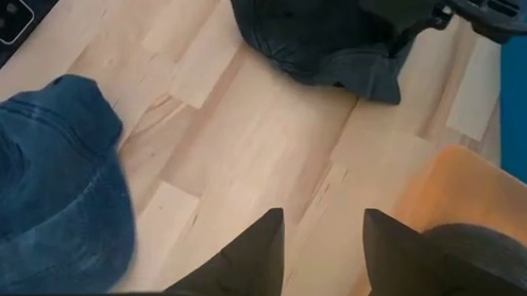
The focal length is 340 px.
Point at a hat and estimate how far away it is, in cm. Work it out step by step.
Pixel: (329, 44)
Edge pixels: (234, 10), (410, 45)
Size in the image = sqrt((410 - 234)^2 + (45 - 10)^2) = 179 px
True size: about 17.8 cm
Depth = focal length * true size / size in the image = 340 * 17.8 / 179 = 33.8 cm
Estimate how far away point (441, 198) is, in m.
0.34
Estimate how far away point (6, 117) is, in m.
0.27
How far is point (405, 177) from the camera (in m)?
0.34
